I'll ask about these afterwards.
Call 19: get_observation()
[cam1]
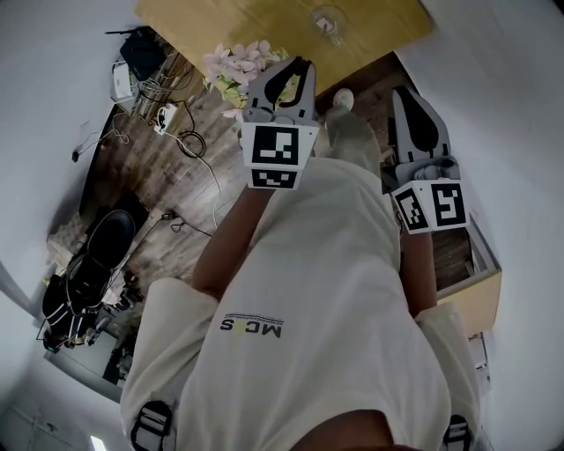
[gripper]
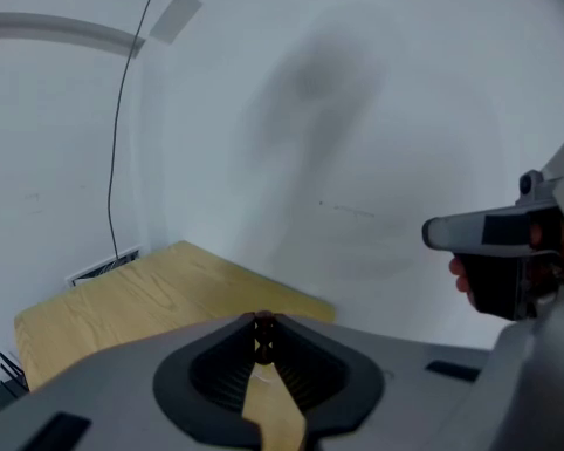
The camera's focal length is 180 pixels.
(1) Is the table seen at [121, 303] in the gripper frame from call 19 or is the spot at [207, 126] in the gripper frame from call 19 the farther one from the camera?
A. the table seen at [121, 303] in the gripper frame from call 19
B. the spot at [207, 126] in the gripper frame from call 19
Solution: B.
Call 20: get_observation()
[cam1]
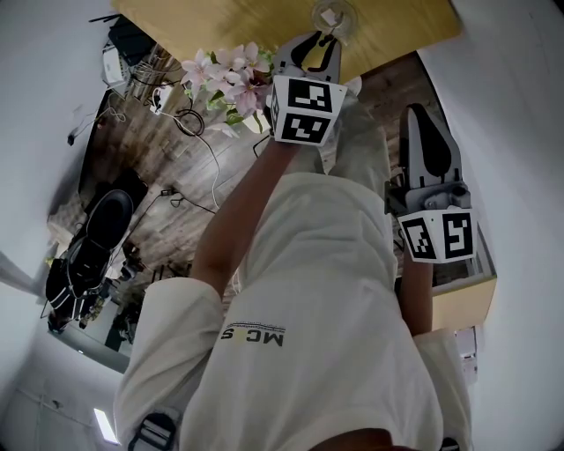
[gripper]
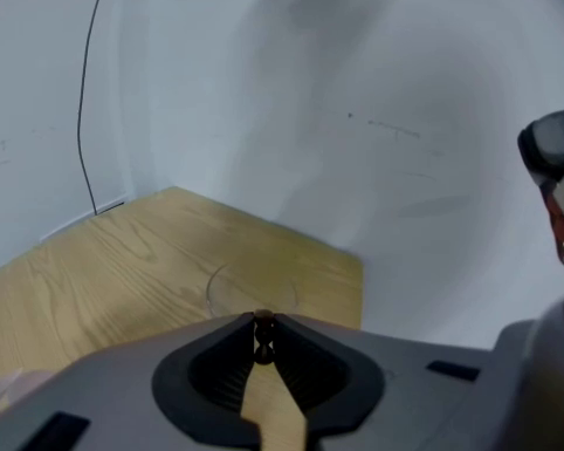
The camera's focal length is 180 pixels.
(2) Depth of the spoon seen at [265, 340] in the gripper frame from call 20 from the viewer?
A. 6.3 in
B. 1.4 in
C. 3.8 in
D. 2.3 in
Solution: C.
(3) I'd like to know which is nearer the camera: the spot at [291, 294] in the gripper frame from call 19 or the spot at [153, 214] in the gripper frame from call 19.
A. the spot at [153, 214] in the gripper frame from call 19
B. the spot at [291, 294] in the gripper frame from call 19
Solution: B.
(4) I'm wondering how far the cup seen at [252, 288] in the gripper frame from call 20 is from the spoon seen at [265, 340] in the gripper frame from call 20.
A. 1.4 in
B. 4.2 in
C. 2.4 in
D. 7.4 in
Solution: D.
